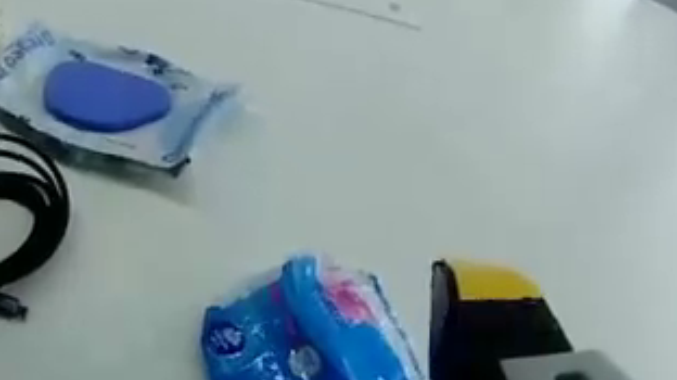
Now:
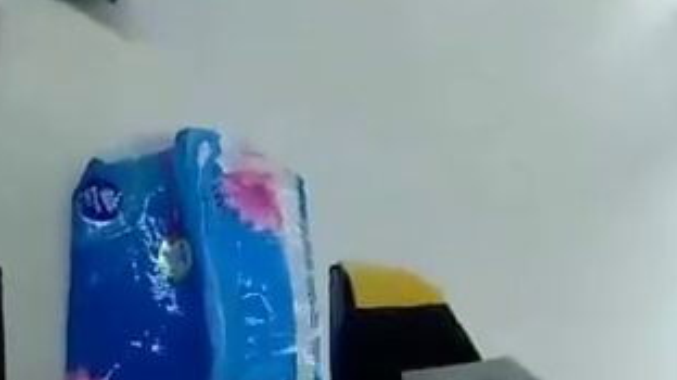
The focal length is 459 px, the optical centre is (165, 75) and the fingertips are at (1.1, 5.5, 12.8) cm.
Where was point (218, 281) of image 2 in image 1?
[349, 365]
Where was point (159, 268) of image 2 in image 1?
[289, 375]
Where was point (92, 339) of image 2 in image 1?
out of view
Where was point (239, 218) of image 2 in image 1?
[342, 317]
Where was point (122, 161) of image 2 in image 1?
[235, 302]
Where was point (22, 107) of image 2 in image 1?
[124, 282]
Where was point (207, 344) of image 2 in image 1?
out of view
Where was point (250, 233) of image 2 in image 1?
[352, 327]
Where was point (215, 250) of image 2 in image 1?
[340, 343]
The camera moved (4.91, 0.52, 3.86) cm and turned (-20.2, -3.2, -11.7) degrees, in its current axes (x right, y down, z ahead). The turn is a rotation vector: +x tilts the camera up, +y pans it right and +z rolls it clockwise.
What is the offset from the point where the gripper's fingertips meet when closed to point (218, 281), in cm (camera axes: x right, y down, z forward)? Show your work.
Match in image 1: (349, 365)
Lens distortion: too large to triangulate
Depth ~ 15.2 cm
Right of the camera ~ 1.9 cm
Down from the camera ~ 7.4 cm
From the fingertips = (right, down, depth) - fingertips = (1.9, 7.4, 15.2) - (1.1, 5.5, 12.8) = (0.8, 1.9, 2.4) cm
Would the fingertips close on that exact spot? no
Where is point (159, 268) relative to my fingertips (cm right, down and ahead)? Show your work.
Match in image 1: (289, 375)
Lens distortion: too large to triangulate
Depth ~ 16.3 cm
Right of the camera ~ -0.2 cm
Down from the camera ~ 7.3 cm
From the fingertips = (right, down, depth) - fingertips = (-0.2, 7.3, 16.3) - (1.1, 5.5, 12.8) = (-1.3, 1.8, 3.5) cm
Would the fingertips close on that exact spot? no
